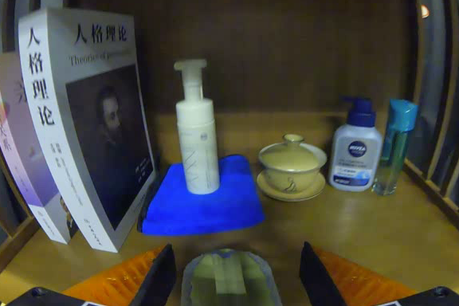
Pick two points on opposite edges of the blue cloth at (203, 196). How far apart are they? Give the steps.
Real span ≈ 12.7 cm
Edges: (149, 205), (256, 188)
Span in pixels = √((256 - 149)² + (205 - 188)²) = 108 px
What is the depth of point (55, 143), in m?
0.169
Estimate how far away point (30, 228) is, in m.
0.230
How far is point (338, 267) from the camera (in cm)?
11.4
